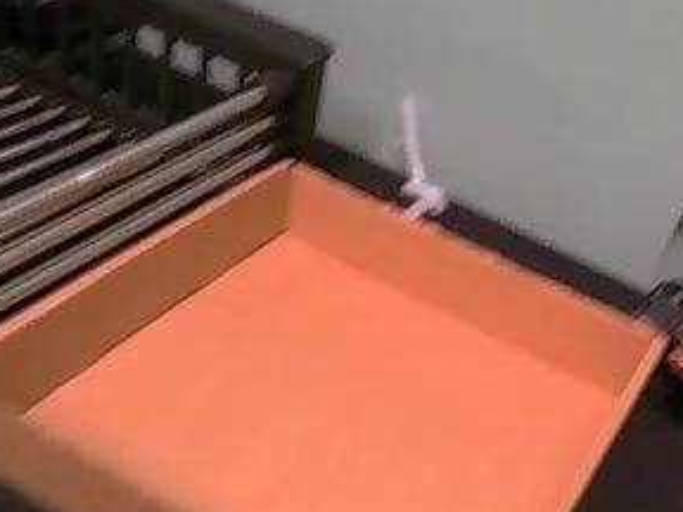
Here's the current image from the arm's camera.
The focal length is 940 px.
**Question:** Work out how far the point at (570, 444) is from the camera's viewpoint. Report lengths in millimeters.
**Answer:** about 378 millimeters

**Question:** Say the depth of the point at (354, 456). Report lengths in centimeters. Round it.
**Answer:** about 36 centimeters

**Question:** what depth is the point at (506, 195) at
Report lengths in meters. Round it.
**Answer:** about 0.52 meters

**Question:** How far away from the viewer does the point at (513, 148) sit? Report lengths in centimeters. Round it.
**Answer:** about 51 centimeters

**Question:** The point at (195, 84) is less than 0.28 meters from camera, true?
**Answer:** nope

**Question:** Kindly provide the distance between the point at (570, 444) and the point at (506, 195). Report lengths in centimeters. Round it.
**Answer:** about 18 centimeters

